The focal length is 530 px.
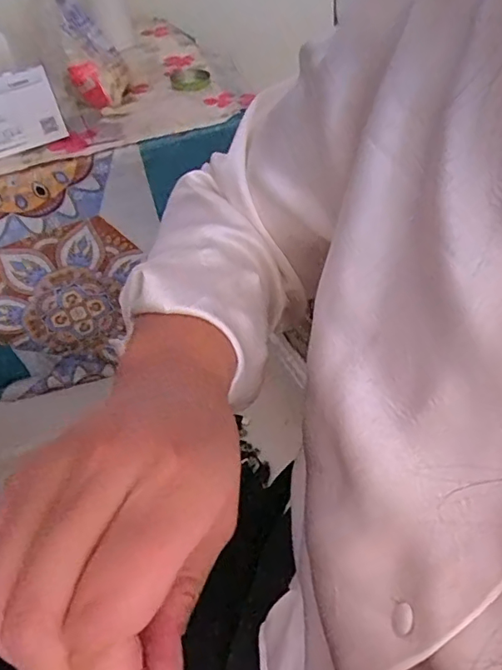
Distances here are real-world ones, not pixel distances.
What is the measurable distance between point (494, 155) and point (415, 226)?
4.2 cm

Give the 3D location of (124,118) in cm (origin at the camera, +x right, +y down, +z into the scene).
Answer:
(-18.1, -30.9, 75.0)

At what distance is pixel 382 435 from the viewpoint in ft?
0.729

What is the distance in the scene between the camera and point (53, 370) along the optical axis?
0.945 meters

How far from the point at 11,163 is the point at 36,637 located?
2.144ft

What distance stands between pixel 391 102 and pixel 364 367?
0.118m

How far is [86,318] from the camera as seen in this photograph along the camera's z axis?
0.818m

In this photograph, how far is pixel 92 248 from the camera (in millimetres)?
761

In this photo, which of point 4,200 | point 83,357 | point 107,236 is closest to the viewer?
point 4,200

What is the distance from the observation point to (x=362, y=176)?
0.241 meters

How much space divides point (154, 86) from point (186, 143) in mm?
178

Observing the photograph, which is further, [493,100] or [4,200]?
[4,200]

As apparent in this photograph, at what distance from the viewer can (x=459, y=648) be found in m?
0.175

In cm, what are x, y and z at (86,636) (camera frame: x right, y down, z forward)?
(-4.3, 7.8, 14.1)

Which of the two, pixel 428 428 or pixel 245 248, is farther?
pixel 245 248

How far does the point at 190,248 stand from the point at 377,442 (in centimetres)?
15.9

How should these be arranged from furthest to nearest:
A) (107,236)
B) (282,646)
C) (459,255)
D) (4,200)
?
(107,236) > (4,200) > (282,646) > (459,255)

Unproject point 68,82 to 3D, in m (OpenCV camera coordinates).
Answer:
(-0.256, -0.354, 0.737)

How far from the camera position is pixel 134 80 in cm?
82.0

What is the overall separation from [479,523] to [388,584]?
4.6cm

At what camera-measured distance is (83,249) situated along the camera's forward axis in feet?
2.473

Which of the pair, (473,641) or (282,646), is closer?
(473,641)

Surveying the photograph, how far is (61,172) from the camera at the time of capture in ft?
2.246
